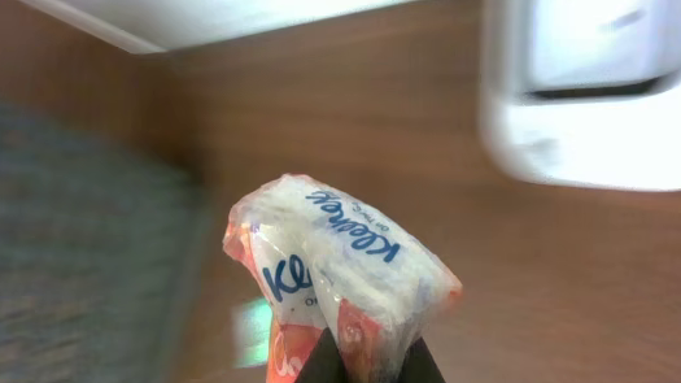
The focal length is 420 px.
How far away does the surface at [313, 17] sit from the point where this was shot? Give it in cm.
That's 43.9 cm.

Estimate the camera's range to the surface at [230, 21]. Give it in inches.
20.1 in.

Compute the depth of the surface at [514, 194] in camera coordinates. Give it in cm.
25.3 cm from the camera.

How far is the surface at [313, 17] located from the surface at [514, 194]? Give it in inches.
Straight line: 11.5 in.

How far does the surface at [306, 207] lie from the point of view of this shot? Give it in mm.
I'd say 102 mm.

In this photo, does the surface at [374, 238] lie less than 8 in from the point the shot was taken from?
Yes.

